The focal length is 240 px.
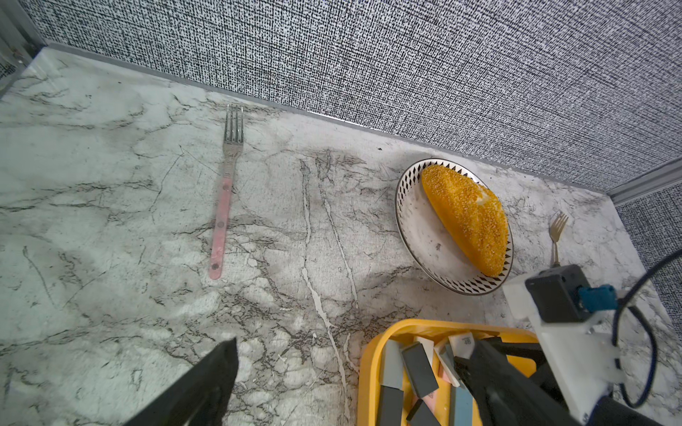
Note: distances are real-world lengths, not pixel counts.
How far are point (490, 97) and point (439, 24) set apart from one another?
0.509ft

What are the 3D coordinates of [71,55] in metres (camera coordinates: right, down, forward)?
(-0.341, -0.187, 0.294)

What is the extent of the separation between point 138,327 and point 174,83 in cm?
29.1

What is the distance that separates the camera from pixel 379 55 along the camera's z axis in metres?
0.34

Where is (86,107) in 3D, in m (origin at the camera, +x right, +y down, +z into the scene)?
(-0.305, -0.120, 0.277)

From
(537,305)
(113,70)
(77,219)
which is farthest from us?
(113,70)

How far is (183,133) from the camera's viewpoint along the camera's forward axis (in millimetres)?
303

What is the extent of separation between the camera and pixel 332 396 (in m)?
0.25

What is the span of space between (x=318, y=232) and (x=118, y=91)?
298mm

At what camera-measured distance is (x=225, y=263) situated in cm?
26.1

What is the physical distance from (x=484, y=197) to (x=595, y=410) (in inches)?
8.76

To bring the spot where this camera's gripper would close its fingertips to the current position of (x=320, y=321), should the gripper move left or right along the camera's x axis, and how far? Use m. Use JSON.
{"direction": "left", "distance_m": 0.032}

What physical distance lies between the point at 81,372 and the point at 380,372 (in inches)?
10.56

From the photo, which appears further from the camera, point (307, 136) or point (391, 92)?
point (391, 92)

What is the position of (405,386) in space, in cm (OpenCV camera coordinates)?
(6.4, 17.9, 27.0)

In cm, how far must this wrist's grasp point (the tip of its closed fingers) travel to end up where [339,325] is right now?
19.2

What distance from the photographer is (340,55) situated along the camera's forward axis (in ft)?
1.12

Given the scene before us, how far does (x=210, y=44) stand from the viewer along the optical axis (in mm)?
324

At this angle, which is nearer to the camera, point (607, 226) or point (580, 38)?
point (580, 38)

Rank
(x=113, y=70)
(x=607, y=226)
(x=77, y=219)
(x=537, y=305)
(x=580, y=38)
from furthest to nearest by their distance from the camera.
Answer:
(x=607, y=226) > (x=580, y=38) > (x=113, y=70) > (x=77, y=219) > (x=537, y=305)

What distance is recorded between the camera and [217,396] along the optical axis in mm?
83

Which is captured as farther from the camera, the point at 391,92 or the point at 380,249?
the point at 391,92

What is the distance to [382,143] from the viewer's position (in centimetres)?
40.6

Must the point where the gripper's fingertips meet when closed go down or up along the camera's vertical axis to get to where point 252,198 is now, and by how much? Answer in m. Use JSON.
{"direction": "up", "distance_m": 0.072}

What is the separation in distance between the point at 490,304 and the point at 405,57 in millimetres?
362

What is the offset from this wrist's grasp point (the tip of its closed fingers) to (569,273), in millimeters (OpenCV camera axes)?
(156, -13, 73)

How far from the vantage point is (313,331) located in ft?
0.87
